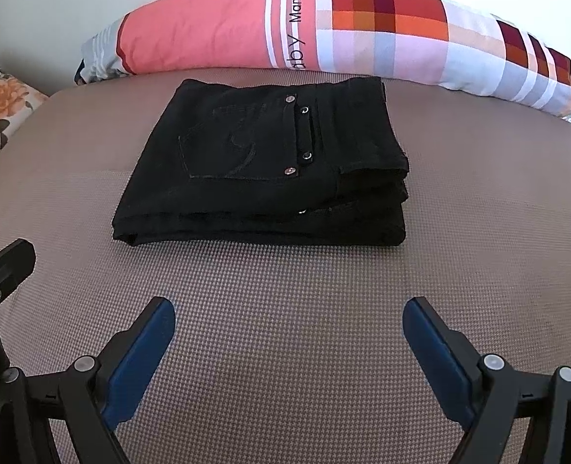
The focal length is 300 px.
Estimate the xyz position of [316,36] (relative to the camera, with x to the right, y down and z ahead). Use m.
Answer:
(0.044, -0.276, 0.364)

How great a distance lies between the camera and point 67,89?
500 millimetres

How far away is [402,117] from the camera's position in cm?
35.4

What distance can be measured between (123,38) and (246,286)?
1.693 feet

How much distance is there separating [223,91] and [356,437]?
375mm

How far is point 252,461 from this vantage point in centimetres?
15.3

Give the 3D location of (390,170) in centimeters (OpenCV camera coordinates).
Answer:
(8.2, -4.8, 22.3)

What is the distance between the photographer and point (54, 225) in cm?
27.1

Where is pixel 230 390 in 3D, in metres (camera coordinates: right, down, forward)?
(-0.037, 0.108, 0.184)

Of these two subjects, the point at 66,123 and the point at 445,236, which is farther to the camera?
the point at 66,123

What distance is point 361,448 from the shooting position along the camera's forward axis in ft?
0.509

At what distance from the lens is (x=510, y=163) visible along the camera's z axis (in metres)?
0.302

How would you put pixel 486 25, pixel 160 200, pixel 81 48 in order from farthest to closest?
pixel 81 48, pixel 486 25, pixel 160 200

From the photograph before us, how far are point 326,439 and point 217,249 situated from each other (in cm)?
17.1

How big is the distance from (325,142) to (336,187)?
0.066m

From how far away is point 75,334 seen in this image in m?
0.202

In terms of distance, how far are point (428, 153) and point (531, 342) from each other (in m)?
0.232

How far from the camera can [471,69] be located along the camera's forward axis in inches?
13.62

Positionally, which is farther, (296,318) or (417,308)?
(296,318)

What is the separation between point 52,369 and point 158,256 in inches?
5.83

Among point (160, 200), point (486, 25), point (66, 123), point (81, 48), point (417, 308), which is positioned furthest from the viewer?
point (81, 48)

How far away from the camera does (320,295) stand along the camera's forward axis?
22.3cm

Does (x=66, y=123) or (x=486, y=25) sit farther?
(x=66, y=123)
